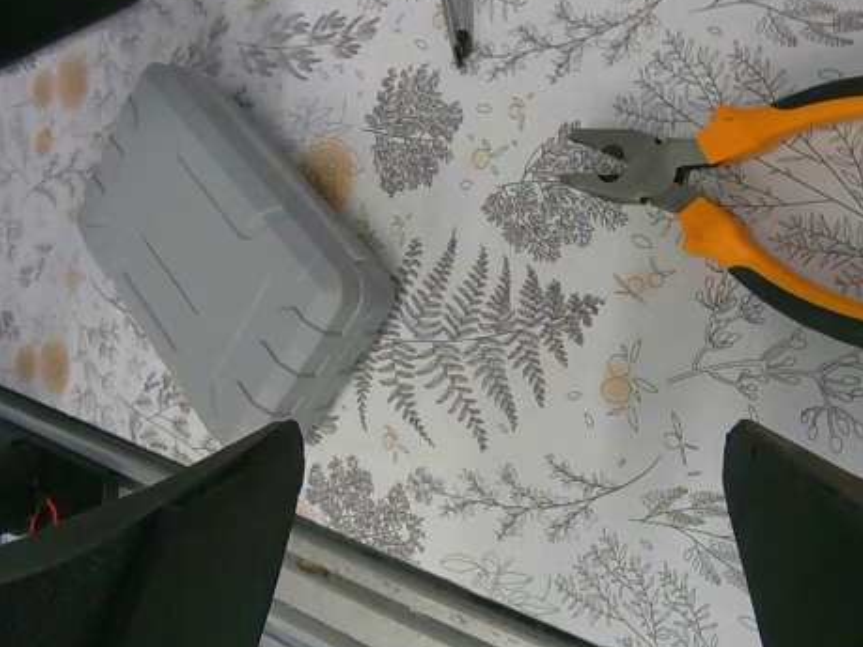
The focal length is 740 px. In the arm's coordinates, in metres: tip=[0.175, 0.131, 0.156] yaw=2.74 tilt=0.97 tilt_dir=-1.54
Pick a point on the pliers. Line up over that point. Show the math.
Pliers: pixel (739, 134)
Going straight down, the gripper lands at: (727, 382)
Offset right in the picture ≈ 0.009 m
Offset up in the picture ≈ 0.088 m
Picture right, in the arm's axes = (cos(yaw), sin(yaw)) = (cos(2.74), sin(2.74)) = (-0.920, 0.391)
Picture up, in the arm's axes = (-sin(yaw), cos(yaw)) = (-0.391, -0.920)
Move = offset right × picture right + offset up × picture up = 0.009 × (-0.920, 0.391) + 0.088 × (-0.391, -0.920) = (-0.043, -0.077) m
New position = tip + move = (0.175, 0.131) + (-0.043, -0.077) = (0.132, 0.054) m
Length of the move = √((-0.043)² + (-0.077)²) = 0.088 m
Lined up before the move (within 0.02 m)? 0.088 ≥ 0.02, so no
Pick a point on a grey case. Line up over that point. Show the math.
Grey case: pixel (254, 294)
Going straight down, the gripper lands at: (727, 382)
Offset right in the picture ≈ -0.204 m
Offset up in the picture ≈ 0.036 m
Picture right, in the arm's axes = (cos(yaw), sin(yaw)) = (cos(2.74), sin(2.74)) = (-0.920, 0.391)
Picture up, in the arm's axes = (-sin(yaw), cos(yaw)) = (-0.391, -0.920)
Move = offset right × picture right + offset up × picture up = -0.204 × (-0.920, 0.391) + 0.036 × (-0.391, -0.920) = (0.174, -0.113) m
New position = tip + move = (0.175, 0.131) + (0.174, -0.113) = (0.349, 0.018) m
Length of the move = √(0.174² + (-0.113)²) = 0.207 m
Lined up before the move (within 0.02 m)? 0.207 ≥ 0.02, so no
